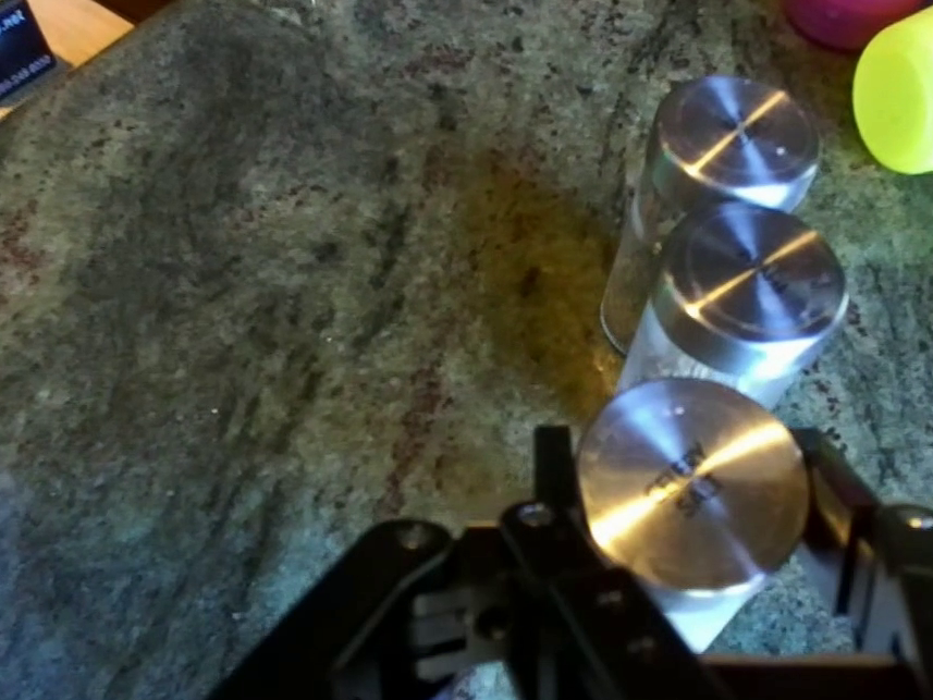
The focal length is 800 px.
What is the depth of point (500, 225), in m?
0.300
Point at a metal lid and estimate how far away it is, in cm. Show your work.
Location: (733, 137)
Edge pixels: (647, 144), (818, 141)
Span in pixels = sqrt((818 - 647)^2 + (144 - 141)^2) = 171 px
Actual span: about 4.4 cm
Depth = focal length * actual span / span in pixels = 800 * 4.4 / 171 = 20.6 cm
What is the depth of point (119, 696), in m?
0.210
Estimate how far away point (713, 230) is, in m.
0.190
